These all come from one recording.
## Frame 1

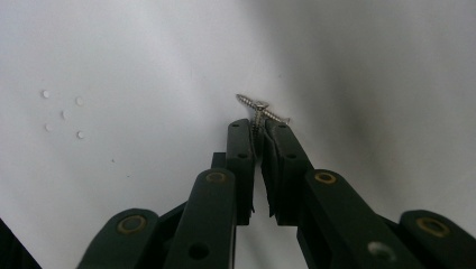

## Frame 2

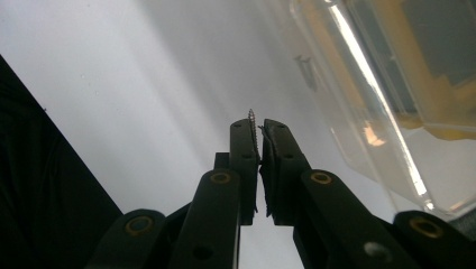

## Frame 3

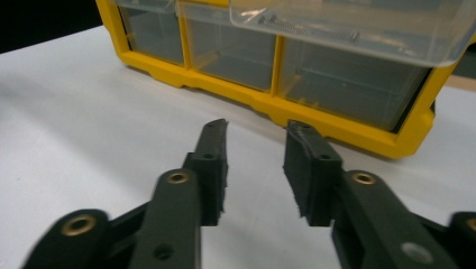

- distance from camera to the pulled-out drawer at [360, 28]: 17.1 cm.
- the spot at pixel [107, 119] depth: 27.1 cm.
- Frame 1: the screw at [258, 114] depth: 10.5 cm.
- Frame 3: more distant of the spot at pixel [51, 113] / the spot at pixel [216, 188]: The spot at pixel [51, 113].
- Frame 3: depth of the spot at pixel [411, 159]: 22.2 cm.
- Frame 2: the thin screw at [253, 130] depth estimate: 11.5 cm.
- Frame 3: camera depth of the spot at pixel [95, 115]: 27.6 cm.
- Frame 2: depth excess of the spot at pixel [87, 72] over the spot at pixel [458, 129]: 9.9 cm.
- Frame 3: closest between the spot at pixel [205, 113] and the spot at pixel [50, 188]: The spot at pixel [50, 188].
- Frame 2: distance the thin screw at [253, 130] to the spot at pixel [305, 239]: 5.5 cm.
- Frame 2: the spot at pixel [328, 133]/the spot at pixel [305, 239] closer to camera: The spot at pixel [305, 239].
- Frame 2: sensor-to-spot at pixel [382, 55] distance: 19.0 cm.
